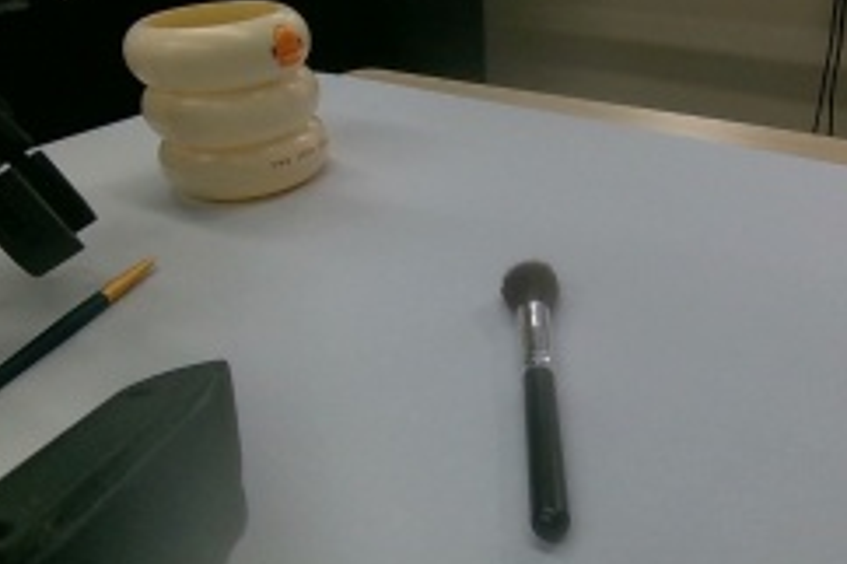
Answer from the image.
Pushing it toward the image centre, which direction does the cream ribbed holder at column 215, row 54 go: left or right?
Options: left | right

right

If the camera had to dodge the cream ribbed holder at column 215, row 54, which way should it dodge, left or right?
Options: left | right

right

